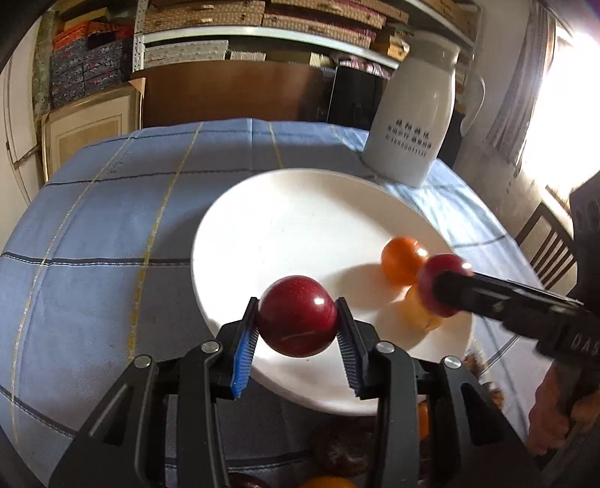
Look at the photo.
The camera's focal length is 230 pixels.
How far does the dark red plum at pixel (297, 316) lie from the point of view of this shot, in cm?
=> 9.4 cm
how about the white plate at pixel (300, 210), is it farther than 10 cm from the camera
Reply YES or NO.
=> YES
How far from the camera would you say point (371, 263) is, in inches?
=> 8.7 in
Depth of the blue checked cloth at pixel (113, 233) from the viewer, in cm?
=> 19.3 cm
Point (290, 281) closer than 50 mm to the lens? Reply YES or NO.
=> NO
